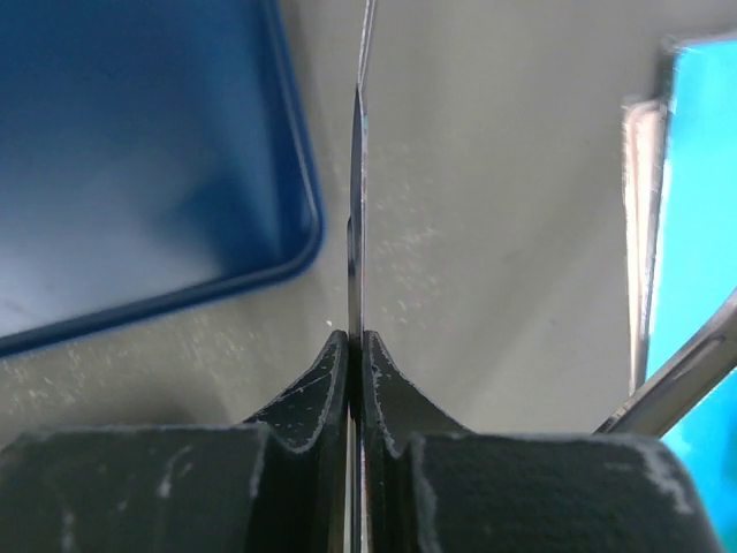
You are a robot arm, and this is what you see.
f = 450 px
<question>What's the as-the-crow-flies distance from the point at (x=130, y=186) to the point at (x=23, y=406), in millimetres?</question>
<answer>95</answer>
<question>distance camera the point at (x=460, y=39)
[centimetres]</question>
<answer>16.6</answer>
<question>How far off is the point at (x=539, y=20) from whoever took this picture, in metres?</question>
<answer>0.171</answer>
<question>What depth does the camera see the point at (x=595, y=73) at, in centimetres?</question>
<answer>18.2</answer>
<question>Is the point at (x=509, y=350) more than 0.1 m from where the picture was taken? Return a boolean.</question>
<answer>true</answer>
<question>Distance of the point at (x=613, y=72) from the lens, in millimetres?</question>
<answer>183</answer>
